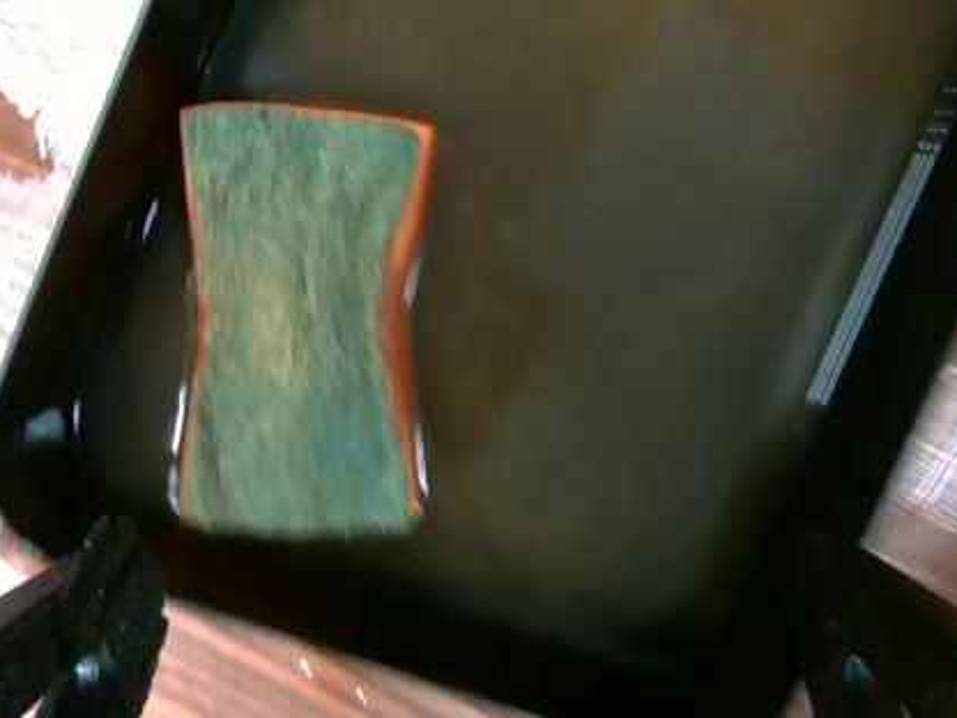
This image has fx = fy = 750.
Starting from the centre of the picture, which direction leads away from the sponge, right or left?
right

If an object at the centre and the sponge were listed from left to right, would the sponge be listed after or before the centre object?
before

